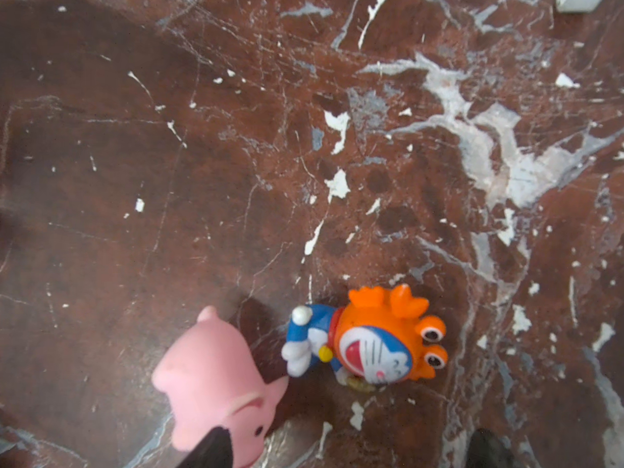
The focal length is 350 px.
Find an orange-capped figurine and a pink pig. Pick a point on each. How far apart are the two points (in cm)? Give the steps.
Orange-capped figurine: at (372, 337), depth ≈ 10.1 cm
Pink pig: at (209, 379), depth ≈ 10.6 cm
Gap in the image plane ≈ 5.1 cm
Depth gap = 10.6 − 10.1 = 0.5 cm
Total distance = √(gap in the image plane² + depth gap²) = √(5.1² + 0.5²) = 5.1 cm
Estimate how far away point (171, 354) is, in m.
0.109
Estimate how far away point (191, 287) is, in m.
0.138
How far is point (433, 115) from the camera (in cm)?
13.6
